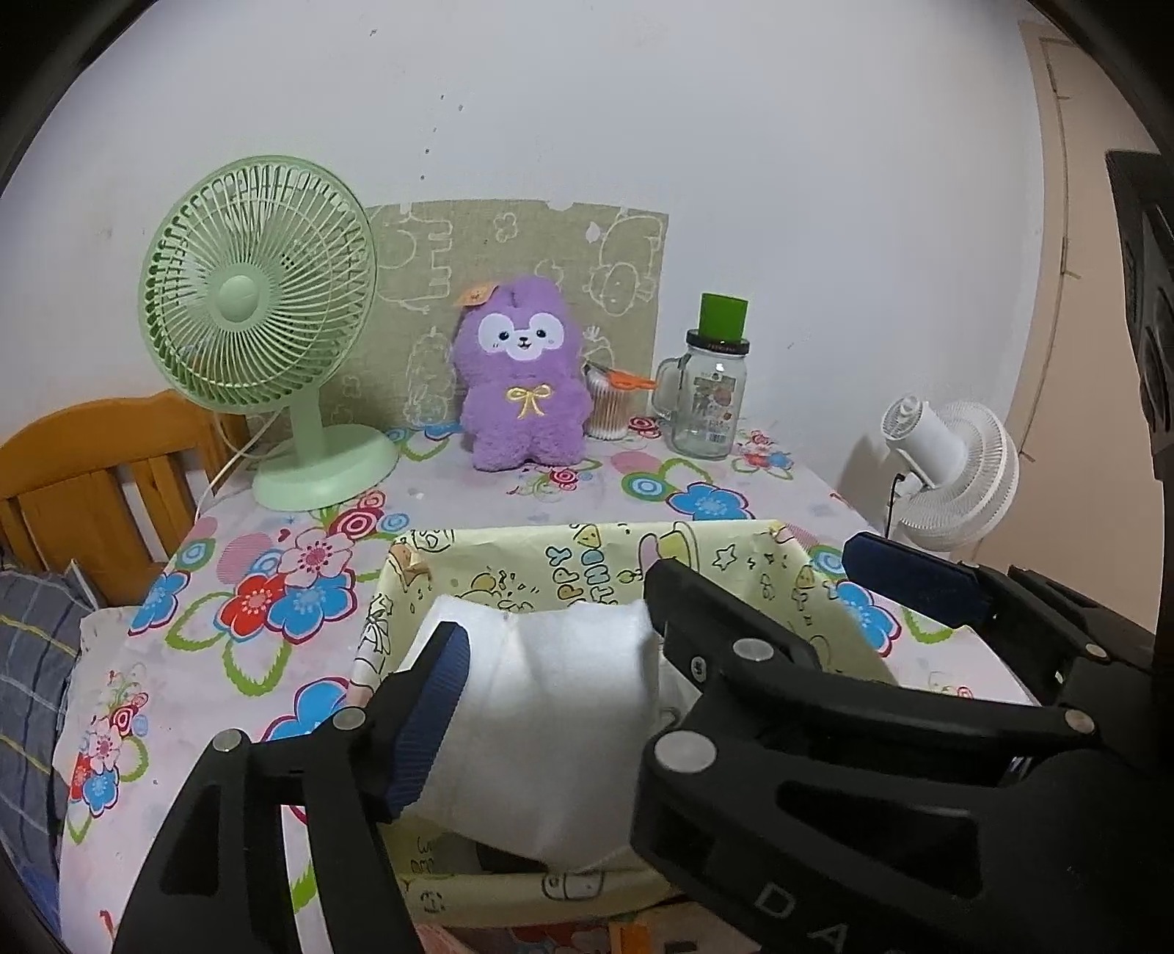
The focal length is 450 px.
> After exchanging the two side halves of this picture, would the right half contain the green desk fan?
Yes.
> Of the statements the purple plush toy is nearer or the green desk fan is nearer, regarding closeness to the lens, which one holds?
The green desk fan is nearer.
> To crop this photo so the green cap located at [723, 316] stays in but the purple plush toy is cut off, which side should I trim from, right or left?
Left.
> To narrow the gap between the green cap located at [723, 316] and the green desk fan by nudging only the green desk fan, which side of the green desk fan do you touch, right or left, in the camera's view?
Left.
> If you ran a tape measure from the lens to each object, which of the green cap located at [723, 316] or the green desk fan would give the smaller reading?
The green desk fan.
